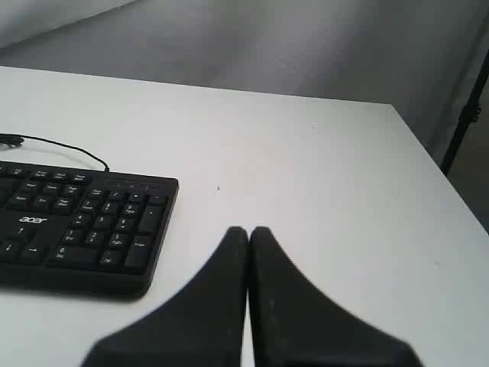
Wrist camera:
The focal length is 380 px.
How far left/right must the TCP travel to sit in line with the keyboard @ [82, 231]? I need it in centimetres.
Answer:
Left by 13.9 centimetres.
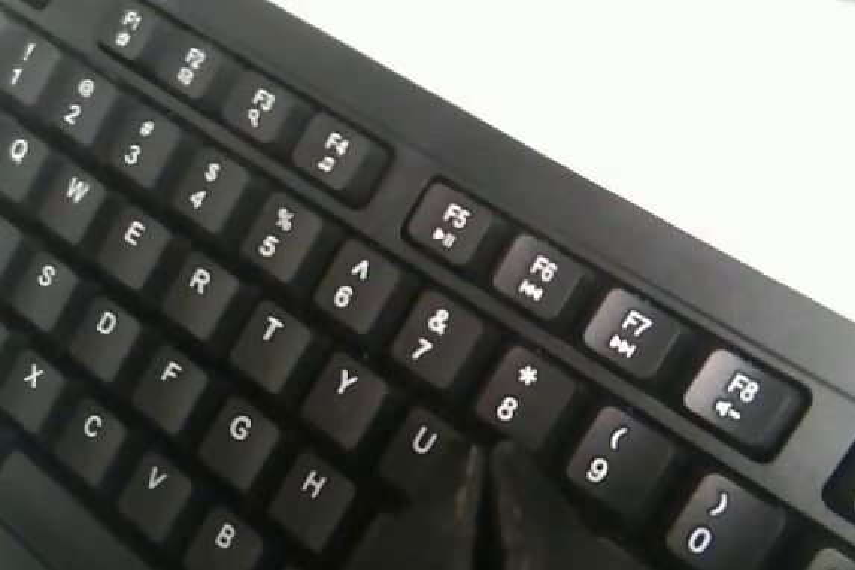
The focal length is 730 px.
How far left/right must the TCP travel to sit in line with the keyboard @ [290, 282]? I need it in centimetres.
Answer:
Left by 3.8 centimetres.
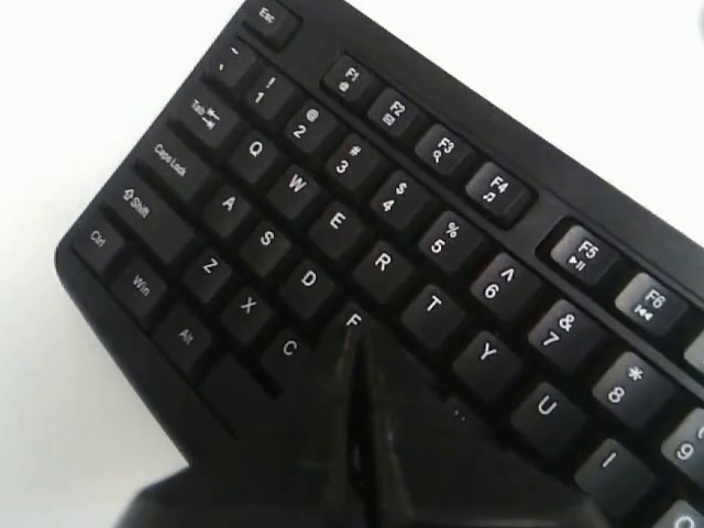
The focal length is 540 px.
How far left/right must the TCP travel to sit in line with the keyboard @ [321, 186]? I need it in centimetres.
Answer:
Left by 1.0 centimetres.
